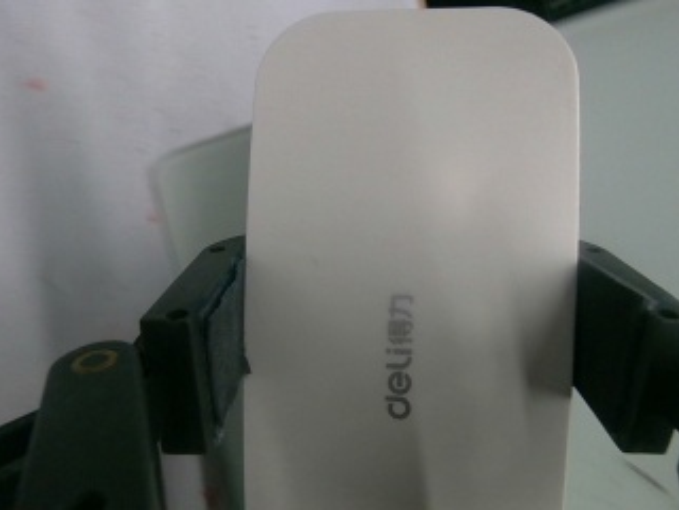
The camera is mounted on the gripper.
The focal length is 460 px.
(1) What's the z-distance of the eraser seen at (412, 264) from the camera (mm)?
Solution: Roughly 86 millimeters from the viewpoint.
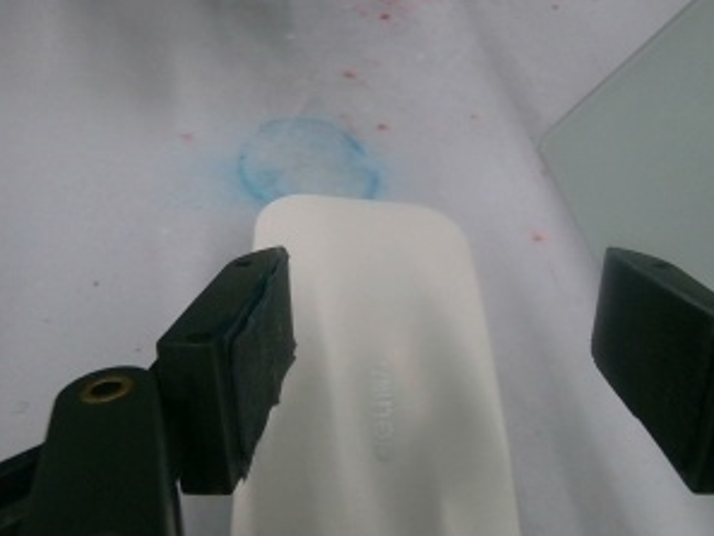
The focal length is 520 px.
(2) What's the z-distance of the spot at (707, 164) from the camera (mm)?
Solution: Roughly 154 millimeters from the viewpoint.
